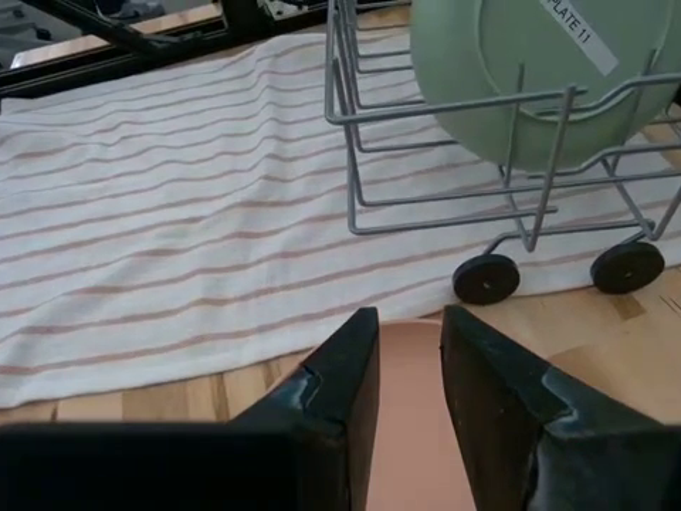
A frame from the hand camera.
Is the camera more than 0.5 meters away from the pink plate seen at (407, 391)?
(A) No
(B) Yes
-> (A) No
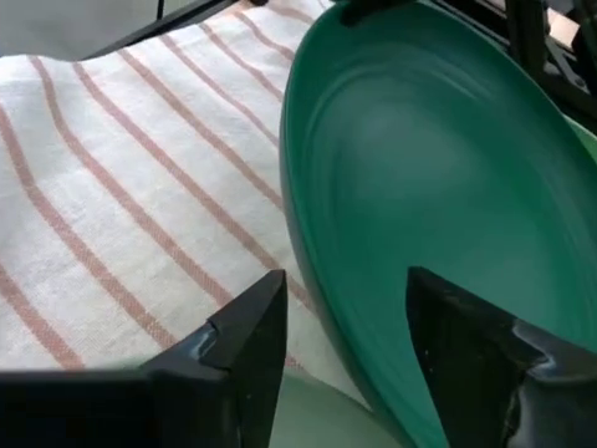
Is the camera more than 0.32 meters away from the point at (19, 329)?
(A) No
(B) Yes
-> (A) No
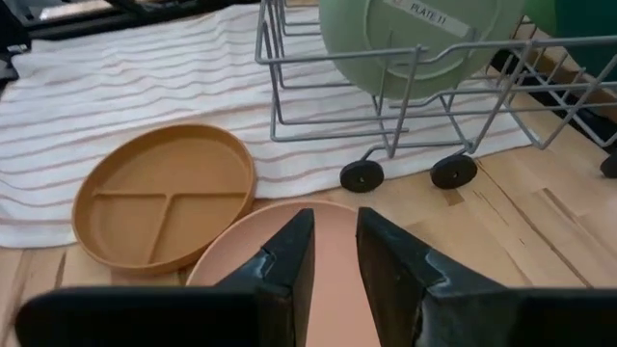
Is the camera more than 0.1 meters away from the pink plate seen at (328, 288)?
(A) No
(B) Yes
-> (B) Yes
